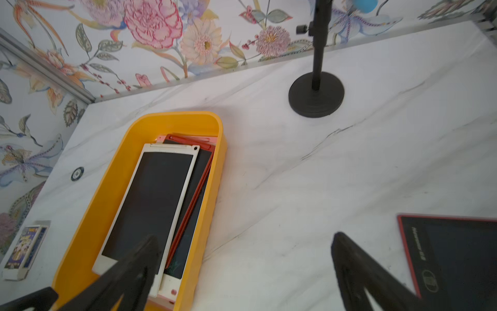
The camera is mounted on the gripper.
Along where the gripper points, the separation between its tips and the storage box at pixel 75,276 is 107 millimeters.
Along the tool axis, the white-framed tablet at pixel 147,214 sits beyond the tool tip by 192 millimeters.
Aiming the tool tip at the storage box without moving forward requires 284 millimeters to the left and 222 millimeters down.
The lateral offset of the white-framed tablet at pixel 147,214 from the gripper fingertips is 192 millimeters to the left.
